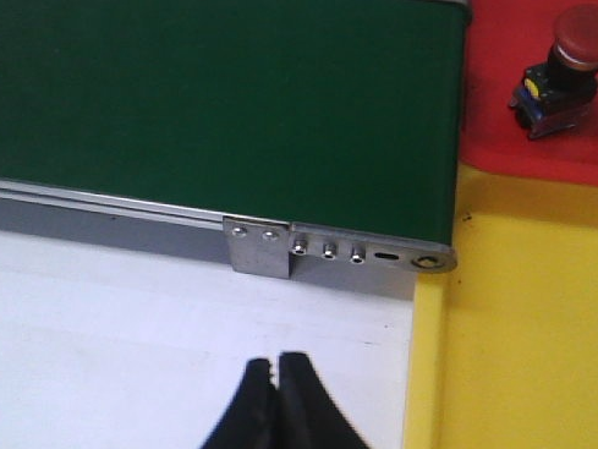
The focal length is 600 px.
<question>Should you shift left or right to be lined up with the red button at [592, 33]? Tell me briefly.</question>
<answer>My answer: right.</answer>
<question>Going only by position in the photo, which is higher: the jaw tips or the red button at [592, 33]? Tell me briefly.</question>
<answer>The red button at [592, 33] is higher in the photo.</answer>
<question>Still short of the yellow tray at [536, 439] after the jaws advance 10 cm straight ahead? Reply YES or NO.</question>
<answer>YES.</answer>
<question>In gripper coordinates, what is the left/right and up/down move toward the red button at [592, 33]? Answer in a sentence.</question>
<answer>Go 16 cm right and 6 cm up.</answer>
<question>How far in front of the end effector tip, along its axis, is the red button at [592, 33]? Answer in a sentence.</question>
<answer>The red button at [592, 33] is 23 cm ahead.</answer>
